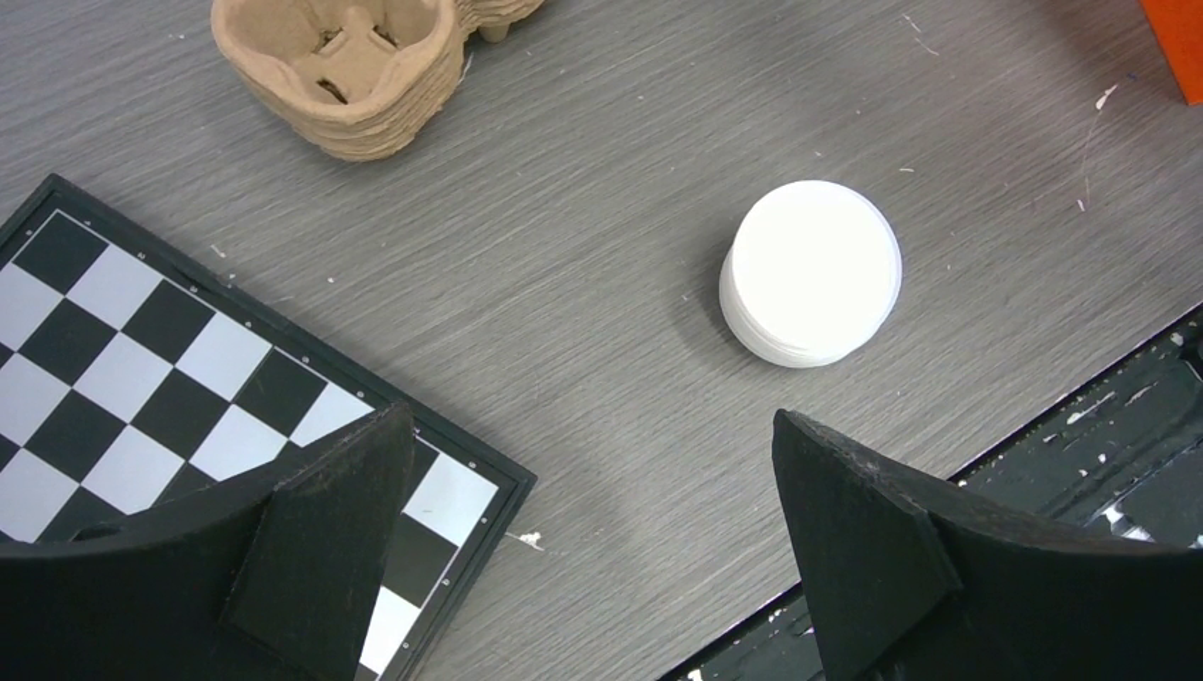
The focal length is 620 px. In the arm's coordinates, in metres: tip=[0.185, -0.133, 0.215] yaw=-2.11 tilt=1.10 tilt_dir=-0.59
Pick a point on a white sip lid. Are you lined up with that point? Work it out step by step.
White sip lid: at (812, 268)
Going straight down, the gripper lands at: (563, 455)
Error right in the image ≈ 0.128 m
Error up in the image ≈ 0.094 m
Image right, in the arm's axes = (cos(yaw), sin(yaw)) = (cos(-2.11), sin(-2.11)) = (-0.513, -0.858)
Image up, in the arm's axes = (-sin(yaw), cos(yaw)) = (0.858, -0.513)
Move = error right · image right + error up · image up = 0.128 · (-0.513, -0.858) + 0.094 · (0.858, -0.513) = (0.015, -0.158) m
Target = tip + move = (0.185, -0.133) + (0.015, -0.158) = (0.200, -0.291) m
Length of the move = √(0.015² + (-0.158)²) = 0.159 m
Lined up (within 0.02 m)? 0.159 ≥ 0.02, so no
